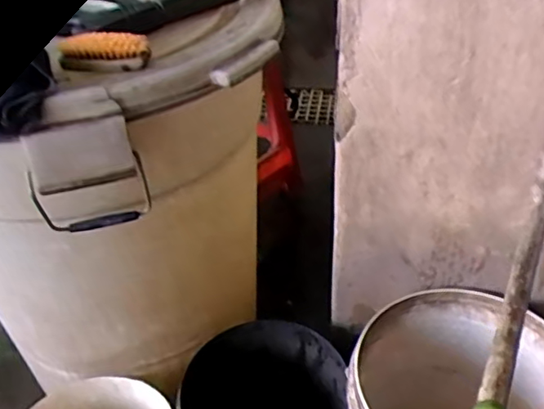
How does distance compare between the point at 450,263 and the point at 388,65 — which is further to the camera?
the point at 450,263

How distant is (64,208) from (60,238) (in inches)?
2.52

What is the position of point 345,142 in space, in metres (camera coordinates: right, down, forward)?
(0.096, -0.081, 0.745)

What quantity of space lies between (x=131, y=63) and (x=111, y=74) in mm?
25

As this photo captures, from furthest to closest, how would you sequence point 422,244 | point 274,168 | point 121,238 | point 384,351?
point 274,168, point 384,351, point 422,244, point 121,238

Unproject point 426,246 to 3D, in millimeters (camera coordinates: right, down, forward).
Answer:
(227, 62, 834)

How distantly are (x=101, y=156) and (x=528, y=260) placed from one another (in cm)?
42.7

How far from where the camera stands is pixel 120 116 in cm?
58.6

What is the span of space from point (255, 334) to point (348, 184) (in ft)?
1.056

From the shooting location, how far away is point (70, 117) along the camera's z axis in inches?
22.69

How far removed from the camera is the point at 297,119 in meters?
2.063

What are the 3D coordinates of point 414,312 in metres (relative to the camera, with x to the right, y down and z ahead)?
(0.219, 0.166, 0.873)

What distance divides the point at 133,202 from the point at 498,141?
1.528 ft

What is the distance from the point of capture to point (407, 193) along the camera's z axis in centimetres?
78.5

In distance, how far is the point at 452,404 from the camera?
102.3 centimetres

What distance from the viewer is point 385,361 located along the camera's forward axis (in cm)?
96.1

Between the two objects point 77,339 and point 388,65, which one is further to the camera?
point 77,339

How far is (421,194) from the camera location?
78.2cm

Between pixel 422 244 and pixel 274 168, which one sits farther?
pixel 274 168

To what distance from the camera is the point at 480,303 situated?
2.863 feet

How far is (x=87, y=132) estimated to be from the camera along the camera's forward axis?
1.894 ft

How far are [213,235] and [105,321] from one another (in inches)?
8.05

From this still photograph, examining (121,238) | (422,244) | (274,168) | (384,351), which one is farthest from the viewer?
(274,168)
